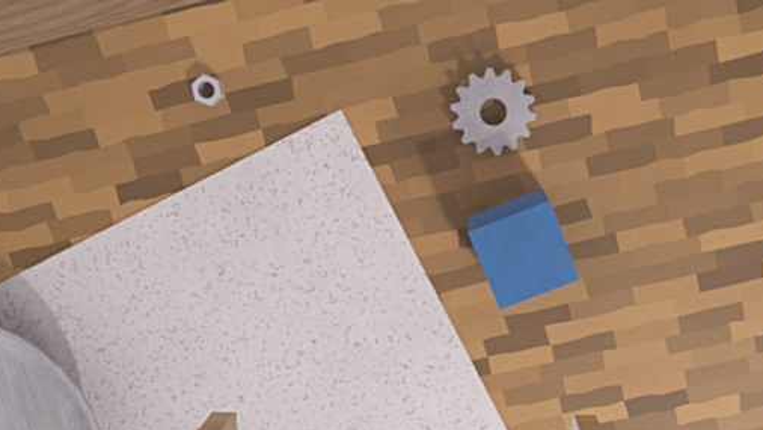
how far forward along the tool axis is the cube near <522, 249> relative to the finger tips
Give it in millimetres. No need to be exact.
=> 215
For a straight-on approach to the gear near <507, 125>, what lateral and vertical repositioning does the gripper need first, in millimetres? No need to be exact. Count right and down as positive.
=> (32, -27)
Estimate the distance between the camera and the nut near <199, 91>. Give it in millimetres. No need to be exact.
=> 378
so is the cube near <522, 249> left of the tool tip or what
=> nope
